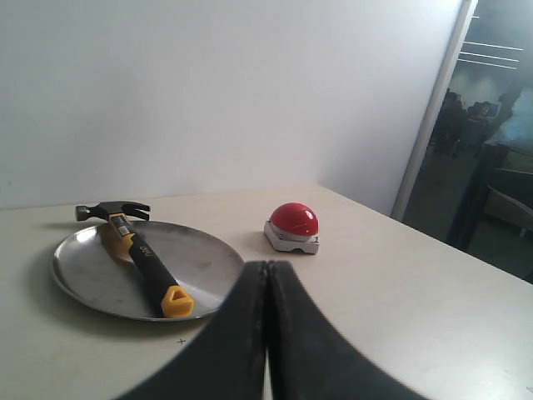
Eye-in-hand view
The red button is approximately 5.8 centimetres in width.
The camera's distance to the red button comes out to 70.7 centimetres.
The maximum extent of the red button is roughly 8.2 centimetres.
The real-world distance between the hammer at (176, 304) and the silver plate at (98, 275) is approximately 13.4 centimetres.
